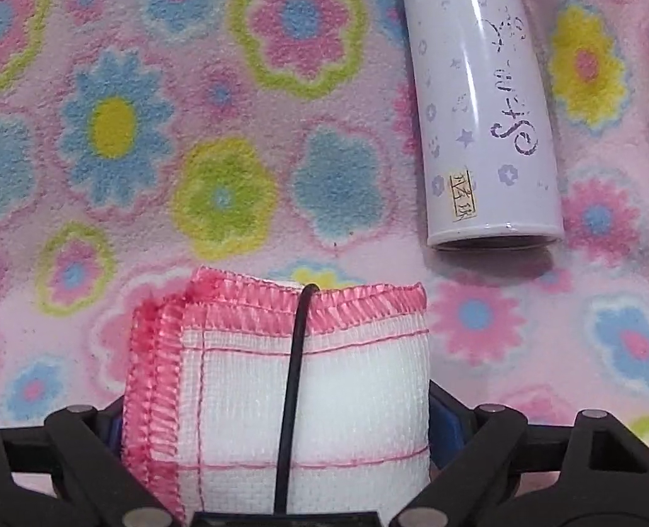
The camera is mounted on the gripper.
Which has the lower depth value, the spot at pixel (219, 55) or the spot at pixel (571, 353)? The spot at pixel (571, 353)
Estimate the camera's range to the spot at pixel (51, 281). (Unit: cm) 21 cm
Figure out the depth difference between the spot at pixel (94, 94) and the closer spot at pixel (174, 326)
(Unit: cm) 10 cm
distance camera the spot at pixel (280, 434)
(Unit: cm) 10 cm
Depth to the spot at pixel (434, 272), please. (Unit: cm) 21 cm
How far is the spot at pixel (280, 434) from the spot at pixel (51, 281)? (Unit: cm) 17 cm
